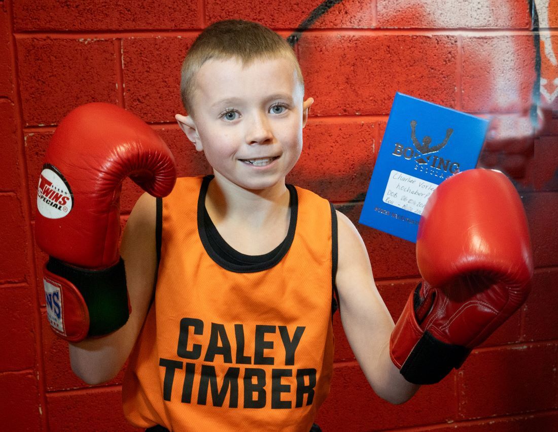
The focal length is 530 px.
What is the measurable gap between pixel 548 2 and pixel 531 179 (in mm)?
542

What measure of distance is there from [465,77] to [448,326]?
1022 mm

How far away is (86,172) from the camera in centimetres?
85

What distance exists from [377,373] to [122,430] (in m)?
0.95

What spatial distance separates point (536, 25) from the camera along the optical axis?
5.29 ft

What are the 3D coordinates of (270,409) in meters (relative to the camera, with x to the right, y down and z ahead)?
(-0.02, 0.38, 1.03)

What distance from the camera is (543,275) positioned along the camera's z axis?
1743mm

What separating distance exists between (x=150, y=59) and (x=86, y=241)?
0.74m

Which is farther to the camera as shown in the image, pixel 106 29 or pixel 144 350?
pixel 106 29

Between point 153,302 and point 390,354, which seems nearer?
point 390,354

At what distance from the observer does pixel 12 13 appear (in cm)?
136

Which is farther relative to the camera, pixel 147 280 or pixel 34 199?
pixel 34 199

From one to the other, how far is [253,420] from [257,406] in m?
0.03

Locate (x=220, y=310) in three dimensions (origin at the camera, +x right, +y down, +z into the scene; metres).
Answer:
(-0.11, 0.18, 1.04)

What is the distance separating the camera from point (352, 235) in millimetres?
1115

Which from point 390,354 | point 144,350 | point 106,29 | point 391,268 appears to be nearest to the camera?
point 390,354

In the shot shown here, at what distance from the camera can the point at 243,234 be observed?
1.09m

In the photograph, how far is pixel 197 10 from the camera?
142 centimetres

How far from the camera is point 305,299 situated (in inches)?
41.7

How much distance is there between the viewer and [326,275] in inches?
42.1

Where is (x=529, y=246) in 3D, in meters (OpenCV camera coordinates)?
(0.37, 0.05, 0.78)

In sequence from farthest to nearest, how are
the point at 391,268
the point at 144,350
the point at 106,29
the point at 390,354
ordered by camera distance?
the point at 391,268, the point at 106,29, the point at 144,350, the point at 390,354

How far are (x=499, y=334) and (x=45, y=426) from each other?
4.77 ft
